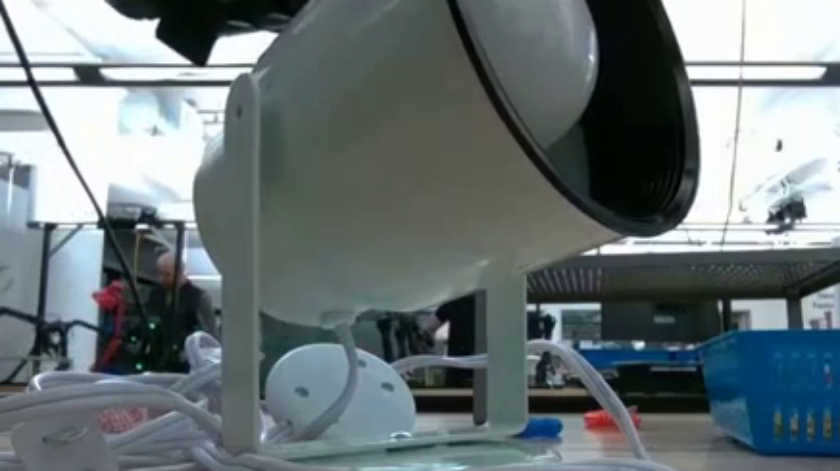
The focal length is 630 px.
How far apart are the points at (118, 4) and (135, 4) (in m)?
0.01
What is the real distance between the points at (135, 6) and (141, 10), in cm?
0.5
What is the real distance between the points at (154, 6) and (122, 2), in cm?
1.9
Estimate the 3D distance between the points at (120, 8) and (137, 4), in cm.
1.7
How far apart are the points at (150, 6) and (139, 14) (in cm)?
1.2
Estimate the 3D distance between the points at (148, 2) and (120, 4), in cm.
1.9
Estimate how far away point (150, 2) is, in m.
0.42
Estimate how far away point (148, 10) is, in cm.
42.6
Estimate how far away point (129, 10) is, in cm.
42.3
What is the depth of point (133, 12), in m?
0.42
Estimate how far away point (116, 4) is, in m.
0.42
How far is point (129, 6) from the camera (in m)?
0.42
